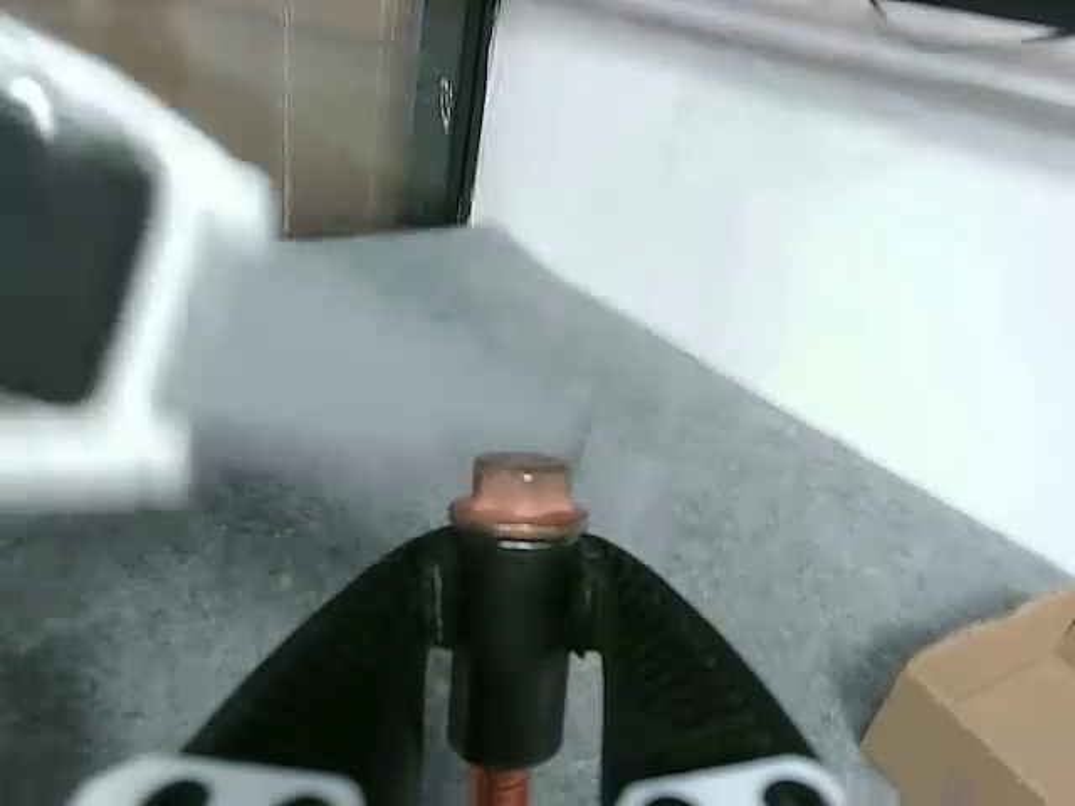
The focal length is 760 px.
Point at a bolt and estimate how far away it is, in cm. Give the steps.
Pixel: (518, 492)
Opposite edges: (518, 454), (518, 538)
Apparent size = 538 - 454 = 84 px
True size ≈ 1.4 cm
Depth = focal length × true size / apparent size = 760 × 1.4 / 84 = 12.7 cm
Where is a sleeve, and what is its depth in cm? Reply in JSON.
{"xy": [504, 664], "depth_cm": 11.6}
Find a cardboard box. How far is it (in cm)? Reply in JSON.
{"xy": [991, 712], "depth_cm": 33.5}
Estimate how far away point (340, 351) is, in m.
0.524
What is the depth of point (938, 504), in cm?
48.8
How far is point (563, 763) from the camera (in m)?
0.280
